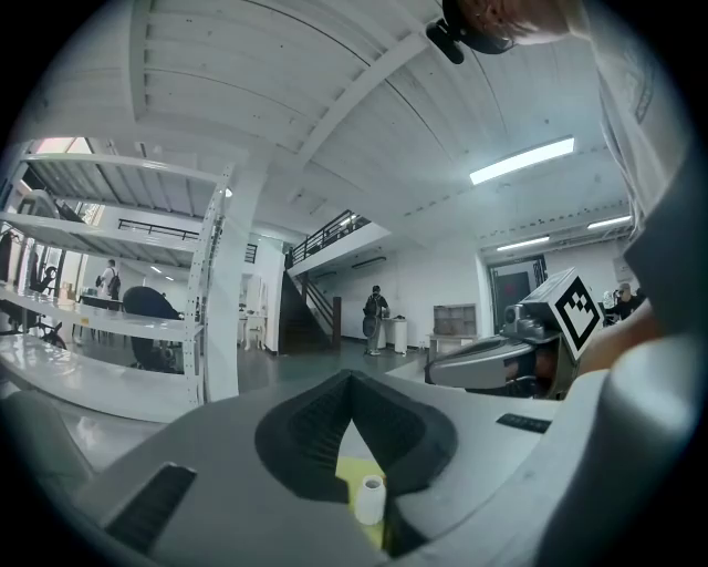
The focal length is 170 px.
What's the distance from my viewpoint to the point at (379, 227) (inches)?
About 127.3 inches
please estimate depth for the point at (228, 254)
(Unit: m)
About 1.092 metres
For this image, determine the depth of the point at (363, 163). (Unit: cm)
About 175.0 centimetres
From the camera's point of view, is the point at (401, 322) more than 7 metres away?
No
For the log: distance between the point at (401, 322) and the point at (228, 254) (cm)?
About 341.6 centimetres
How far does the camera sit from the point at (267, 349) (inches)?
About 123.8 inches
